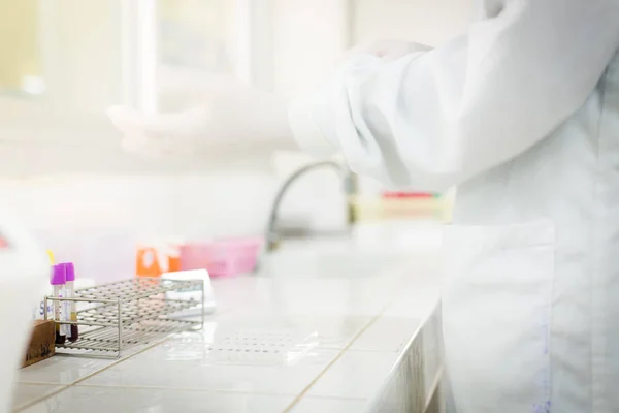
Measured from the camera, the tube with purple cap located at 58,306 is 103 cm away.
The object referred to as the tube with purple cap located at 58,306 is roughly 8 cm long.
